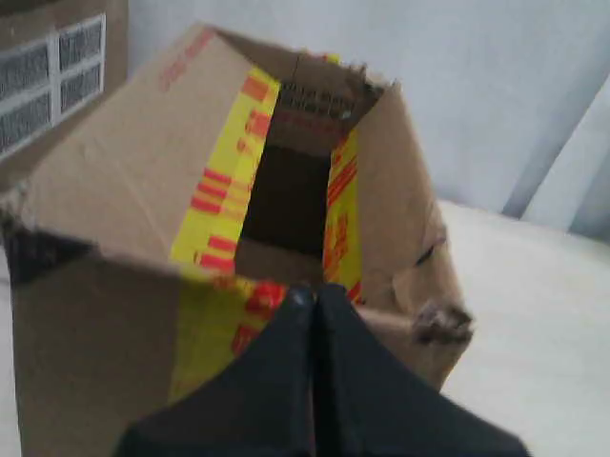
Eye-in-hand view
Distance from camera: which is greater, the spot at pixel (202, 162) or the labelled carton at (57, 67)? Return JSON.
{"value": "labelled carton at (57, 67)"}
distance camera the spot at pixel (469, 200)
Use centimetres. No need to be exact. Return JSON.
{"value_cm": 74}
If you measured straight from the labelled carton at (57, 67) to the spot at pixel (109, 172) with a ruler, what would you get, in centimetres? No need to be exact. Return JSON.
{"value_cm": 29}
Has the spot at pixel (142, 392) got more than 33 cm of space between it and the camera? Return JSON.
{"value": false}
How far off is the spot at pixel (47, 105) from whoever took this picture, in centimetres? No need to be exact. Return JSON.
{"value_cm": 44}
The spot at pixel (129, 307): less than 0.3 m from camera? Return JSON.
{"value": true}
